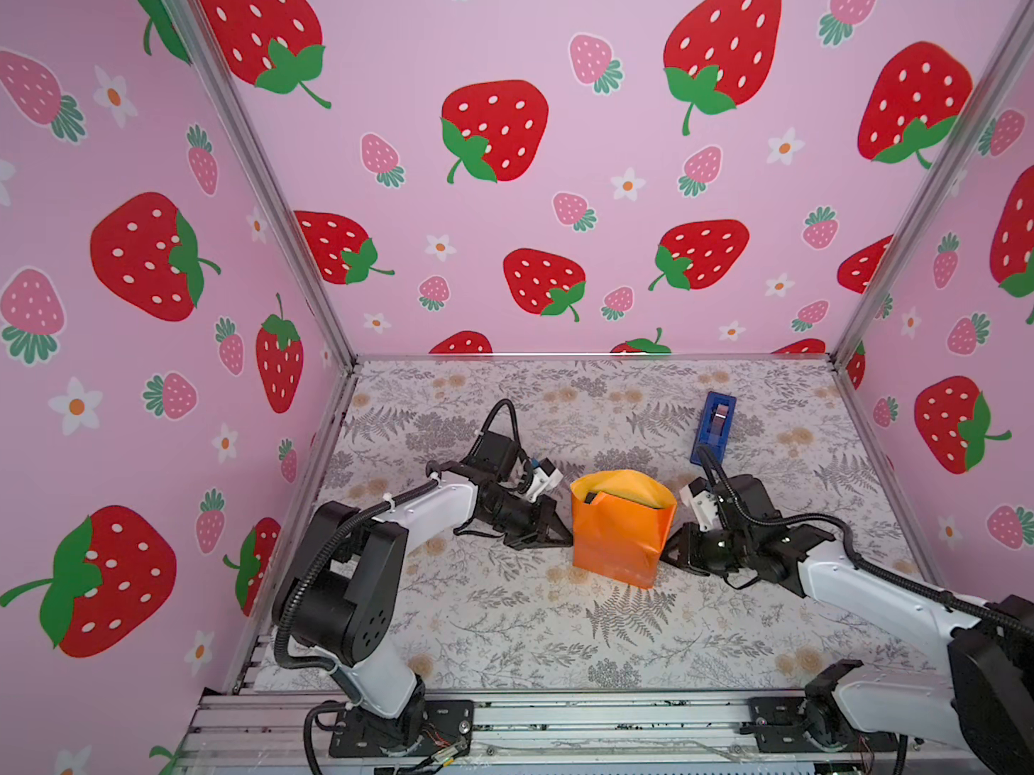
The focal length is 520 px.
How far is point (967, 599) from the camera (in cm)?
47.0
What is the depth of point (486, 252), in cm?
106.9
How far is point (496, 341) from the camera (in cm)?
125.4
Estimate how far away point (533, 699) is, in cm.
79.2
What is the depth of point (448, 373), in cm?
121.4
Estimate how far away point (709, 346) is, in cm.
127.4
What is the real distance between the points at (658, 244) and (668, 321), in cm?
19.9
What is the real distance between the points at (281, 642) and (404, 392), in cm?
81.1
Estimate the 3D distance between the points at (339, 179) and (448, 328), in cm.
38.2
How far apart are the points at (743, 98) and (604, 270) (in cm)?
39.6
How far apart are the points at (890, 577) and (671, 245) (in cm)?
74.9
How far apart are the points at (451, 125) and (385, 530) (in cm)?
70.8
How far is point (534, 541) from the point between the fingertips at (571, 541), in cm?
8.8
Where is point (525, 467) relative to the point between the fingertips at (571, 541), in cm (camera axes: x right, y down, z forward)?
-7.6, -12.3, -0.6
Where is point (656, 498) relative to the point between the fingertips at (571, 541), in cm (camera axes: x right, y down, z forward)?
13.4, -7.7, -3.7
